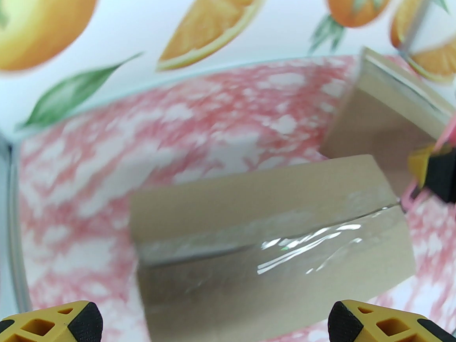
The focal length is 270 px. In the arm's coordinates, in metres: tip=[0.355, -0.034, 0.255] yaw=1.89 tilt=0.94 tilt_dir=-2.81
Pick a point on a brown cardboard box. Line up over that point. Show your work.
Brown cardboard box: pixel (267, 239)
Spot straight below the gripper: (203, 313)
Gap right in the image ≈ 0.046 m
Gap up in the image ≈ 0.050 m
Image right, in the arm's axes = (cos(yaw), sin(yaw)) = (cos(1.89), sin(1.89)) = (-0.314, 0.949)
Image up, in the arm's axes = (-sin(yaw), cos(yaw)) = (-0.949, -0.314)
Move = gap right × image right + gap up × image up = 0.046 × (-0.314, 0.949) + 0.050 × (-0.949, -0.314) = (-0.062, 0.028) m
New position = tip + move = (0.355, -0.034) + (-0.062, 0.028) = (0.293, -0.006) m
Length of the move = √((-0.062)² + 0.028²) = 0.068 m
Lined up to begin with (within 0.02 m)? 0.068 ≥ 0.02, so no
